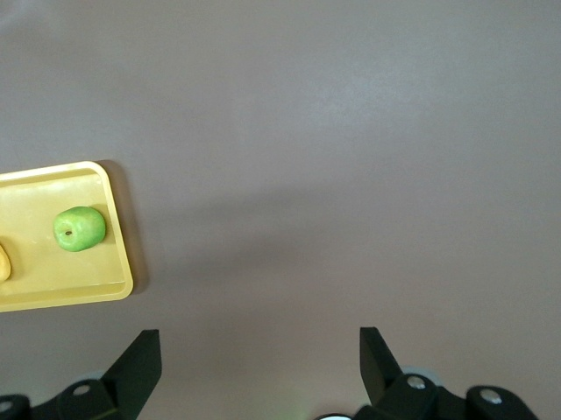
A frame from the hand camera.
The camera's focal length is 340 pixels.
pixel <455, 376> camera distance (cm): 65
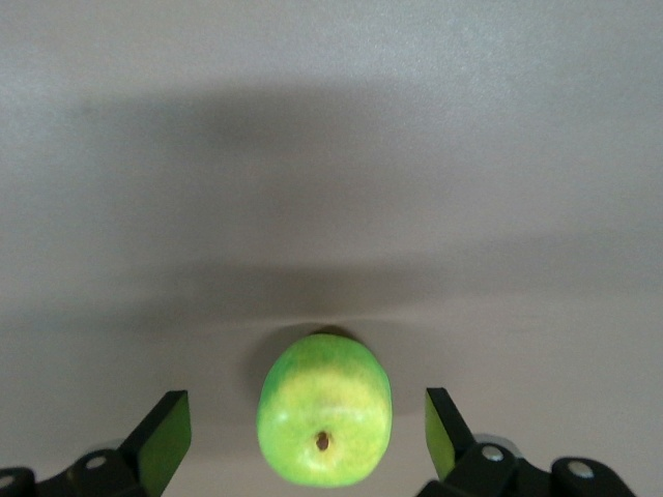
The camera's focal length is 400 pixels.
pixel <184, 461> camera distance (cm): 31
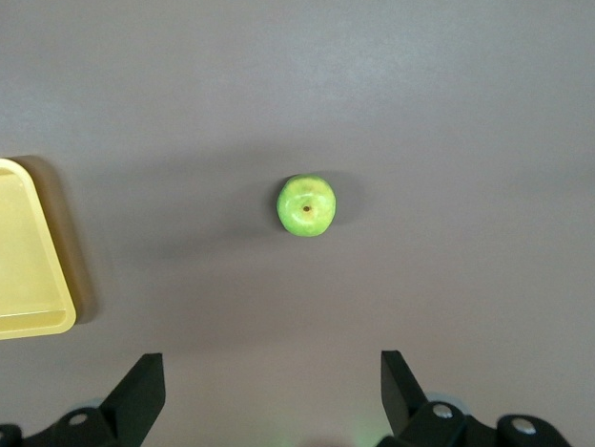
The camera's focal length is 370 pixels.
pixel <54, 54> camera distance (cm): 46
